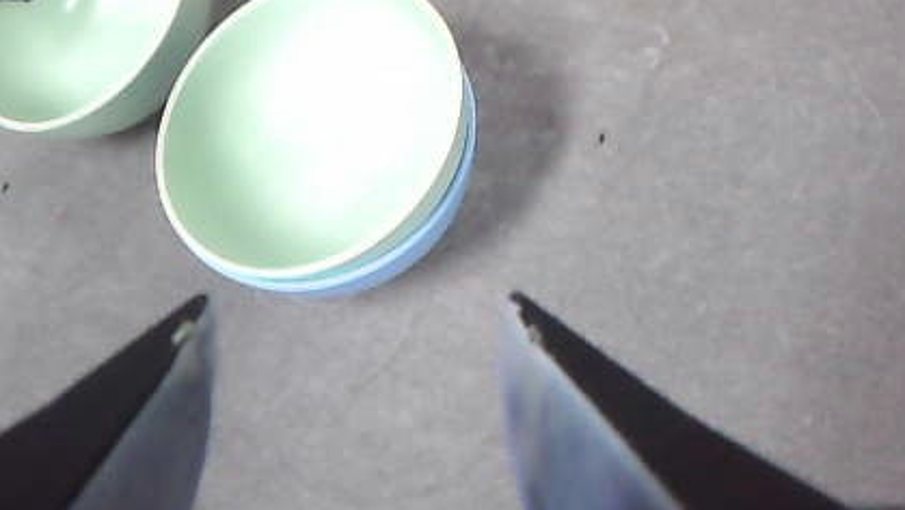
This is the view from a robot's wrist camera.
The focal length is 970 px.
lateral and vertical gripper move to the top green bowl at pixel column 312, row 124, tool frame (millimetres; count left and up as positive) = [+22, -84]
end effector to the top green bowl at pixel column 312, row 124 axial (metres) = 0.306
